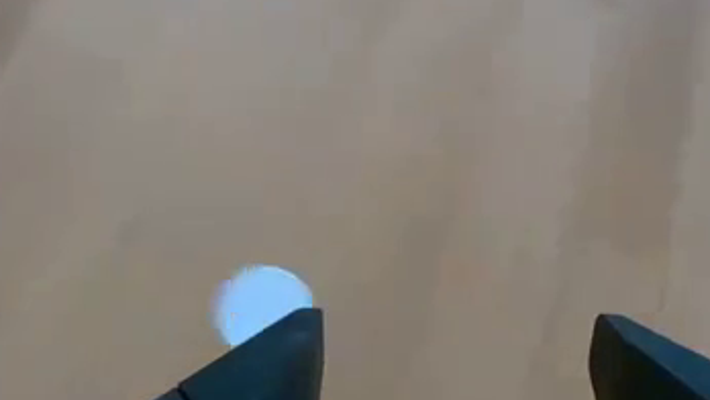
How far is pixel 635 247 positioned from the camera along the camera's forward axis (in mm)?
274

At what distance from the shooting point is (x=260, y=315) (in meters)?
0.249

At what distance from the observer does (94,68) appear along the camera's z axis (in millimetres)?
275

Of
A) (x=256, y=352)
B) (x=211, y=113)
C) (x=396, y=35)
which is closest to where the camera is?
(x=256, y=352)

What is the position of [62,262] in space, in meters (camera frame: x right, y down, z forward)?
(-0.107, 0.023, 0.248)

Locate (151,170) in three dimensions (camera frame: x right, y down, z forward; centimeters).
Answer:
(-7.8, -1.1, 26.3)

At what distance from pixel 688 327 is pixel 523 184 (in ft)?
0.300

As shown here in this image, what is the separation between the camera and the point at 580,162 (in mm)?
285

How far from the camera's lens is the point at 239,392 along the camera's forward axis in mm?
75

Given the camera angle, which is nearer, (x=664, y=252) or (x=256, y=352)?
(x=256, y=352)

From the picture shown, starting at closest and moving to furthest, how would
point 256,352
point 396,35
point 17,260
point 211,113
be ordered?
point 256,352, point 17,260, point 211,113, point 396,35

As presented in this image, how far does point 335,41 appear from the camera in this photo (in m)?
0.291

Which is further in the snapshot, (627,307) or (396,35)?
(396,35)

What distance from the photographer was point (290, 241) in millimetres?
259

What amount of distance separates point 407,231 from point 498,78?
0.278 feet

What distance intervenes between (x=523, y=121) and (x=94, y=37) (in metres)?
0.183

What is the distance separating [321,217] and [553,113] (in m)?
0.115

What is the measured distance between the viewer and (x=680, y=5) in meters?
0.320

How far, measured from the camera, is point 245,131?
0.273 meters

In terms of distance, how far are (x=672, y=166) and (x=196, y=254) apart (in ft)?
0.686

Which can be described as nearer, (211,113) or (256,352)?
(256,352)

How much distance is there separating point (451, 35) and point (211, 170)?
0.123m

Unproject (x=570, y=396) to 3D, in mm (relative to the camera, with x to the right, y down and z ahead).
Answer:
(85, 77, 251)
